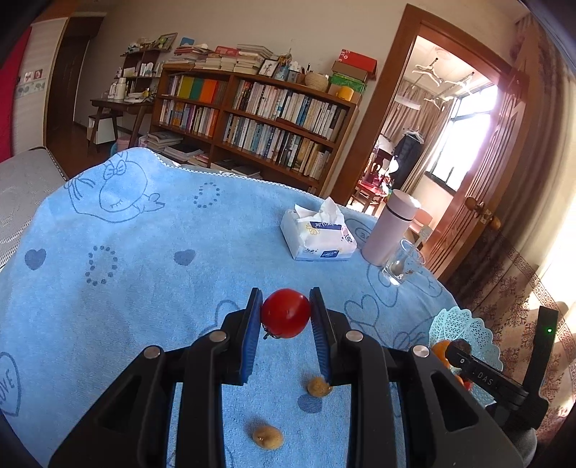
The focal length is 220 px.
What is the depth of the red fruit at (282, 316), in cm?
11.8
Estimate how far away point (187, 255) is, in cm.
29.5
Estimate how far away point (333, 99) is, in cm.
101.8
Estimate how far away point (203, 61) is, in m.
1.143
